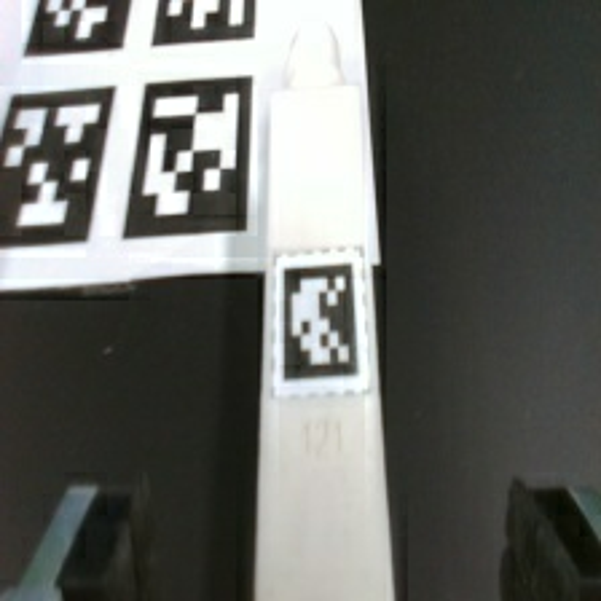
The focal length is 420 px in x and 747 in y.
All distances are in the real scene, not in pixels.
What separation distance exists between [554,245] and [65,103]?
20.3 cm

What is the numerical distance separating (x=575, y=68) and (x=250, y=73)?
0.464 feet

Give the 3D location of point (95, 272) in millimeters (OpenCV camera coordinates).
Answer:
(-79, -5, 160)

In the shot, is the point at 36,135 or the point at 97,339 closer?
the point at 97,339

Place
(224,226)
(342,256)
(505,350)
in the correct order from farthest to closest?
1. (224,226)
2. (505,350)
3. (342,256)

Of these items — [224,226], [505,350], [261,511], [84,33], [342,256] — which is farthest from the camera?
[84,33]

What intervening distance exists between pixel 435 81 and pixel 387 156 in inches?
1.30

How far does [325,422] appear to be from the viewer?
10.7cm

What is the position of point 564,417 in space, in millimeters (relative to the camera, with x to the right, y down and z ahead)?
(83, 22, 135)

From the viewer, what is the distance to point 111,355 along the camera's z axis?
0.490 feet

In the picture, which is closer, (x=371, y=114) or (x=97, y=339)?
(x=97, y=339)

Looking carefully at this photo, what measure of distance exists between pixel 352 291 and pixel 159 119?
4.26 inches

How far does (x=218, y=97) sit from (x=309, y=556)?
5.01 inches

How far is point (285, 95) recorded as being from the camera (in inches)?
5.64

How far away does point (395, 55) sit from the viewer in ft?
0.623

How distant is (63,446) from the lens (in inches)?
5.49

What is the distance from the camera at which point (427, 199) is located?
16.4cm

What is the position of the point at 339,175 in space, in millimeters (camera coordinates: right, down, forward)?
(11, -21, 132)

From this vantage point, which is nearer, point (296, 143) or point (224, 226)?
point (296, 143)

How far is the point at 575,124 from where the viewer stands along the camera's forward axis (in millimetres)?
174

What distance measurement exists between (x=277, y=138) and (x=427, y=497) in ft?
0.259

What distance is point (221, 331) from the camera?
150 millimetres

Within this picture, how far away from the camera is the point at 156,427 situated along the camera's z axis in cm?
14.0
